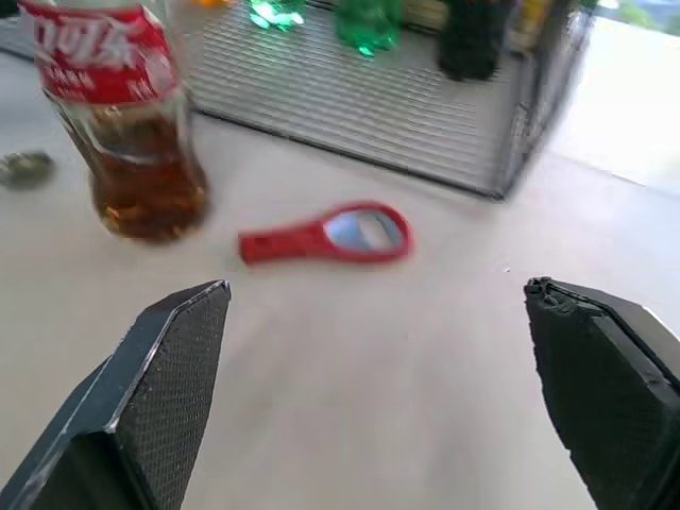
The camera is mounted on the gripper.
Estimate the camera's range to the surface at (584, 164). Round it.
Close to 11 in.

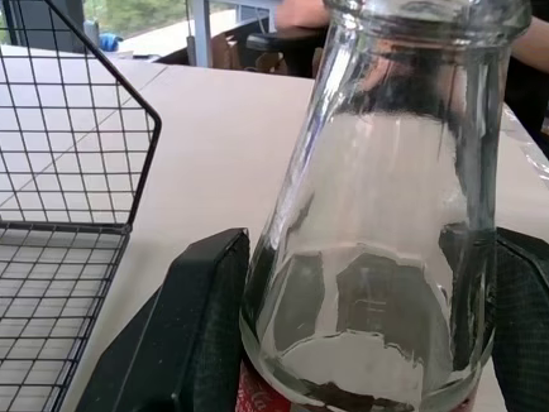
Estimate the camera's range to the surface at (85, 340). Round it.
Close to 9 in.

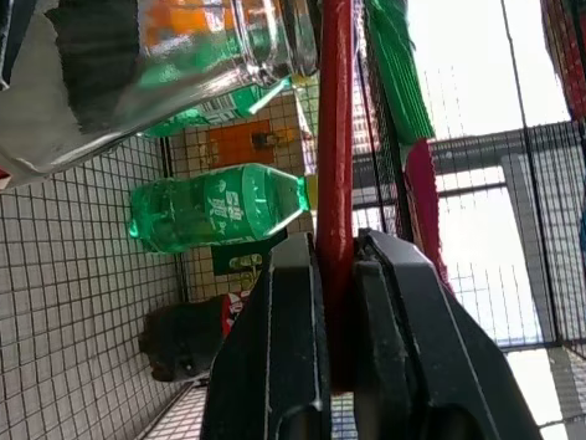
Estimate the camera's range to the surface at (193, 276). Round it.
Close to 19 in.

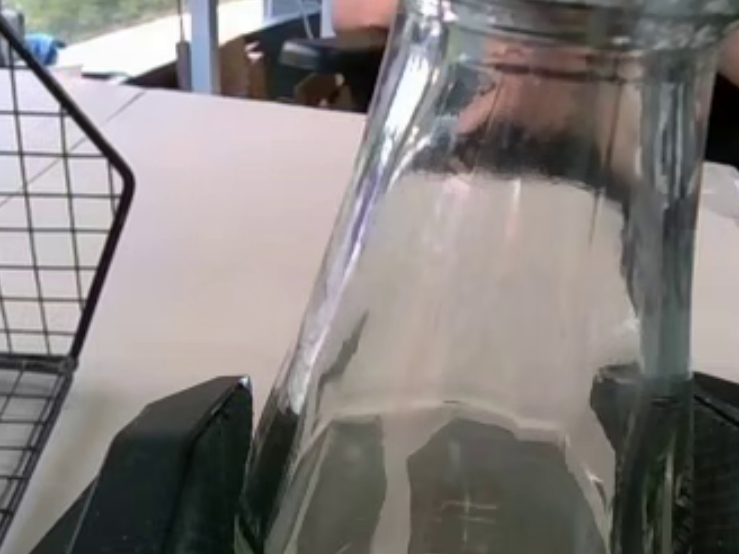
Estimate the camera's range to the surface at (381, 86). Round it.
Close to 3 in.

